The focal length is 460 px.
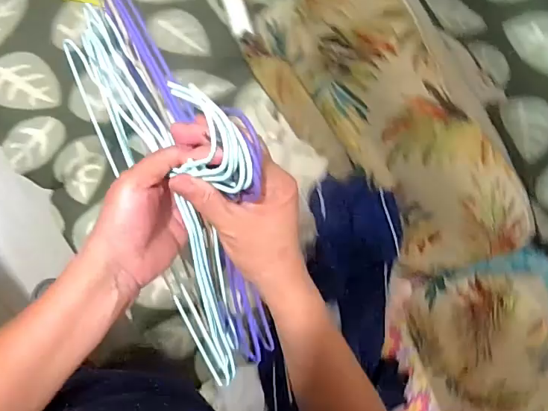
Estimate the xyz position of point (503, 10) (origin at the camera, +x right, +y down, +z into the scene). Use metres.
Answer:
(0.436, -0.357, 0.710)

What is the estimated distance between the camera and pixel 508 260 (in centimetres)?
112.7

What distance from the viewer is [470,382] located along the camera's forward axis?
1176 mm

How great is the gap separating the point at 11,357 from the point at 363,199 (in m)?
0.897

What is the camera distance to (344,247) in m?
1.020

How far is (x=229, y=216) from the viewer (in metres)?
0.304

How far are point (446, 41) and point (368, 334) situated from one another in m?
0.697

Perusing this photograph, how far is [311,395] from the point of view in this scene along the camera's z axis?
35.5 centimetres

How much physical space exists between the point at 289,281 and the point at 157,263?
97mm

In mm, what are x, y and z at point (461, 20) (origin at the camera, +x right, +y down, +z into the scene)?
(383, -363, 797)

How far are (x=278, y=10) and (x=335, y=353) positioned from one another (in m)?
0.883

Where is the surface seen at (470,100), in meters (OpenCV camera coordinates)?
(0.443, -0.235, 0.931)

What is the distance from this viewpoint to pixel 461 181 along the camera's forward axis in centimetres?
93.6

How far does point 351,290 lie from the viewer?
1034 millimetres

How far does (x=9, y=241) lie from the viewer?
1.198 metres

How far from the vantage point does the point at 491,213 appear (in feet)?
3.080
